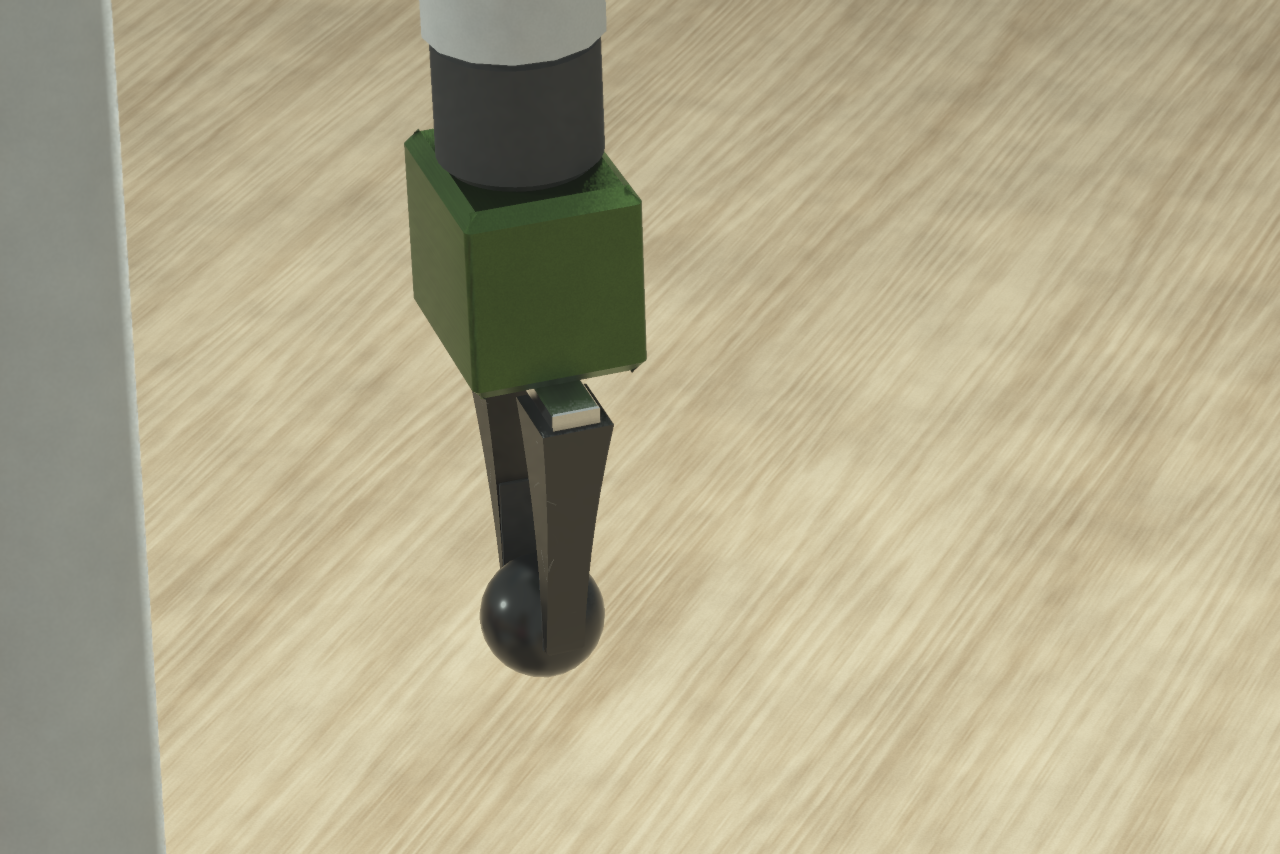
Give the depth of the spot at pixel (553,8) relative to the camera.
(A) 9.9 feet
(B) 2.6 feet
(C) 4.1 feet
(D) 6.4 feet
C
Give the depth of the spot at pixel (1167,136) relative to the camera.
(A) 10.8 feet
(B) 6.8 feet
B
Give the depth of the spot at pixel (514,129) relative to the camera.
(A) 4.2 feet
(B) 2.3 feet
A
Give the depth of the spot at pixel (579,654) relative to the camera.
(A) 4.5 feet
(B) 2.6 feet
(C) 7.8 feet
A
Give the depth of the spot at pixel (557,135) relative to the camera.
(A) 4.2 feet
(B) 2.9 feet
A
Give the depth of the spot at pixel (357,757) relative to the camera.
(A) 0.5 feet
(B) 5.3 feet
(C) 2.5 feet
(D) 1.2 feet
B
3 feet — is the spot at pixel (155,476) closer than that to the camera?
(A) No
(B) Yes
A
